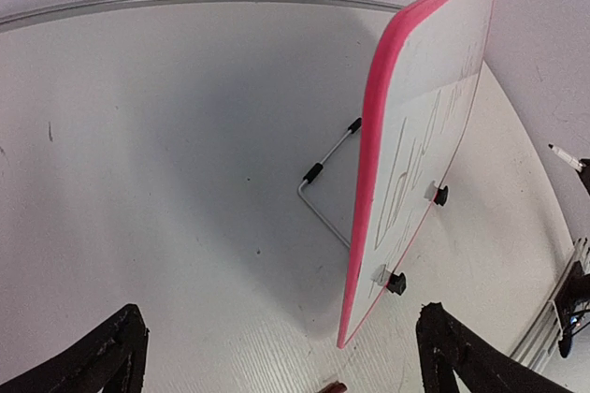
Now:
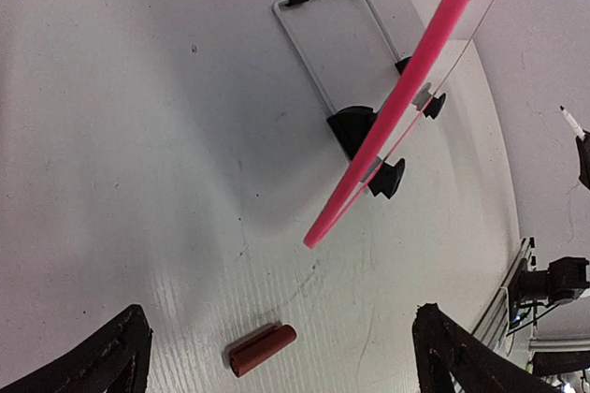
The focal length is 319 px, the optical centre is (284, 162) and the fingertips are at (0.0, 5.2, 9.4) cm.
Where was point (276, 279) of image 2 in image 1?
[332, 360]
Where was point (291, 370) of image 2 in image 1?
out of view
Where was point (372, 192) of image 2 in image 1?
[390, 291]
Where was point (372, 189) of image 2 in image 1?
[389, 289]
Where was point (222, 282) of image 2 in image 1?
[300, 369]
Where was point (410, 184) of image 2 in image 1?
[426, 267]
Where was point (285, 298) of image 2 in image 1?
[339, 369]
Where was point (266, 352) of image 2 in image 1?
out of view
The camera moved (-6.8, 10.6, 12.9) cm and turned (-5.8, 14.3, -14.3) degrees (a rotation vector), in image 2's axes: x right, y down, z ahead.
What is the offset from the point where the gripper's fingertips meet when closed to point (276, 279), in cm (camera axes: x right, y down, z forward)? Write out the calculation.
Match in image 1: (332, 360)
Lens distortion: significant, but it mostly cancels in the depth
Corrected for the turn = (332, 360) rotated by (5.8, -14.3, 14.3) degrees = (208, 316)
Shift in x = 208 - 276 = -68 px
Pixels from centre = 208 - 284 = -76 px
Depth = (focal length × move right - pixels from centre × move ahead) / shift = (319 × (-6.8) - (-76) × 12.9) / (-68) = (-2169.2 - (-980.4)) / (-68) = -1188.8 / (-68) = 17.5 cm
Right of the camera ≈ -0.5 cm
Down from the camera ≈ 6.7 cm
From the fingertips = (right, down, depth) - fingertips = (-0.5, 6.7, 17.5) - (0.0, 5.2, 9.4) = (-0.5, 1.5, 8.1) cm
If I closed now, would that point be between the fingertips? no
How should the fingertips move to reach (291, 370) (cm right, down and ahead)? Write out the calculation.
Match in image 1: out of view, so can't triangulate
Depth by eye ≈ 16.7 cm
Right of the camera ≈ 0.4 cm
Down from the camera ≈ 12.7 cm
From the fingertips = (right, down, depth) - fingertips = (0.4, 12.7, 16.7) - (0.0, 5.2, 9.4) = (0.4, 7.5, 7.3) cm
If I closed now, would that point be between the fingertips? no
